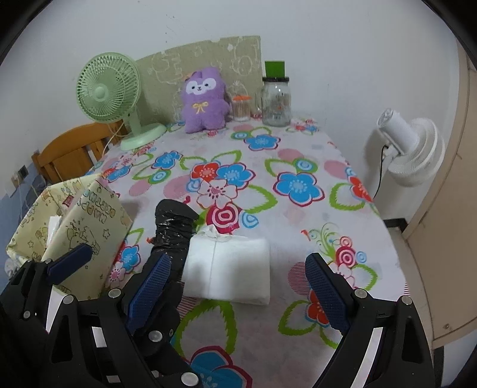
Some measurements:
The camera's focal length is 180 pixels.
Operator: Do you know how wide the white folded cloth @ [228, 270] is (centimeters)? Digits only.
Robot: 8.5
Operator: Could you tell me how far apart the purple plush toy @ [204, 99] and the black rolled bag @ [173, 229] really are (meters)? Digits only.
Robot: 0.399
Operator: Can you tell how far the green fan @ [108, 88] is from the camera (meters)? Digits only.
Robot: 0.311
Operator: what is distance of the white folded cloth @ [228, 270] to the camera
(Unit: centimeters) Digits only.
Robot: 16.8
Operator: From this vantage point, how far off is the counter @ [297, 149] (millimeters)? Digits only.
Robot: 365
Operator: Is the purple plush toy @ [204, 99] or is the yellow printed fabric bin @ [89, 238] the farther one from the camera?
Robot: purple plush toy
